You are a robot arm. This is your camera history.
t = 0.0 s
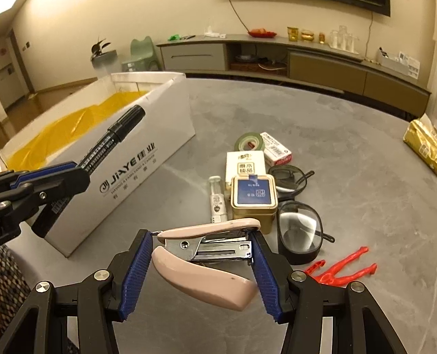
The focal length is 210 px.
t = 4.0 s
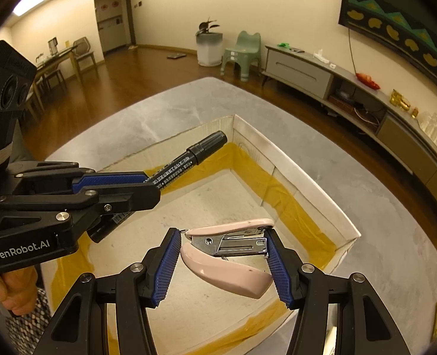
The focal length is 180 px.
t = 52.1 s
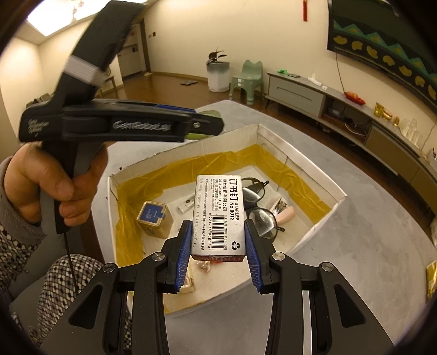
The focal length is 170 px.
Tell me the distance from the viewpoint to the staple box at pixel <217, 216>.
It's roughly 11.8 cm from the lens.

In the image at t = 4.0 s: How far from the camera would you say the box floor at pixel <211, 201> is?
It's about 29.8 cm away.

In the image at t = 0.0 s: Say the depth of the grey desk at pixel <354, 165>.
The depth is 30.2 cm.

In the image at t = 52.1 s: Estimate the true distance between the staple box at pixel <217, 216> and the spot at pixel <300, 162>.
Close to 20.8 cm.

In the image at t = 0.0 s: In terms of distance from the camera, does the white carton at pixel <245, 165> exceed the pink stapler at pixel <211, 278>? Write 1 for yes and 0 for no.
1

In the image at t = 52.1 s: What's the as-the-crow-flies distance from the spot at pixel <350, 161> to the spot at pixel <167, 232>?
They're about 152.2 cm apart.

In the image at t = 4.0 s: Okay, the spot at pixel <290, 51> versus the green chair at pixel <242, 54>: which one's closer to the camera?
The spot at pixel <290, 51>, I think.

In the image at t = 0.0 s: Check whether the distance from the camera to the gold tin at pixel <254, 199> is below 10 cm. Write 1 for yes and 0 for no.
0

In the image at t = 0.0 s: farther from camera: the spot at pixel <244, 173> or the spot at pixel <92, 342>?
I'd go with the spot at pixel <244, 173>.

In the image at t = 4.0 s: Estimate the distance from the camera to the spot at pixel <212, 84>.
Its depth is about 59.6 cm.

